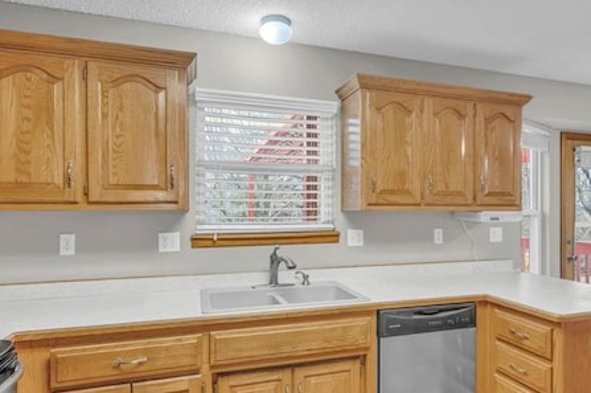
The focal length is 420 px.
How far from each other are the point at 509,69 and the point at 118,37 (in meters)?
2.71

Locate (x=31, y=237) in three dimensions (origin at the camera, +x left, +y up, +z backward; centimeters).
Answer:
(139, -22, -231)

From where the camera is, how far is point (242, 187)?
8.82ft

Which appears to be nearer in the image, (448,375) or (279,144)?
(448,375)

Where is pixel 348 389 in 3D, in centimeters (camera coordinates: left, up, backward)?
(-27, -96, -207)

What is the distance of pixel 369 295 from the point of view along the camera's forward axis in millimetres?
2257

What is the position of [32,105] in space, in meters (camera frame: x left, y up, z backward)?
(1.22, 0.42, -2.07)

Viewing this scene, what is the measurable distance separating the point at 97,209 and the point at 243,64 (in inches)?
48.5

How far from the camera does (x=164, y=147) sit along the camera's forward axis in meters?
2.23

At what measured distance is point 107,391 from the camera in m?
1.75

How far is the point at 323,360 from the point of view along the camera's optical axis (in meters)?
2.04

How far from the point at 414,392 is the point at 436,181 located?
49.7 inches

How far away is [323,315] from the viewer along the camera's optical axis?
6.69ft

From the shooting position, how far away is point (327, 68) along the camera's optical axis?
2836mm

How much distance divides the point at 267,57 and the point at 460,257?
6.46 feet

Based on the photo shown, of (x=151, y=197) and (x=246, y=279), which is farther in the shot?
(x=246, y=279)

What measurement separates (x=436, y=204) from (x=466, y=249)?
2.18 ft

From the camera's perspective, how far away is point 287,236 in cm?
268

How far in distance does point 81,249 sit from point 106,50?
3.46ft

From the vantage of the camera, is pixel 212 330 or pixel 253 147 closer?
pixel 212 330

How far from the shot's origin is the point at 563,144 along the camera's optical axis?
3765 millimetres
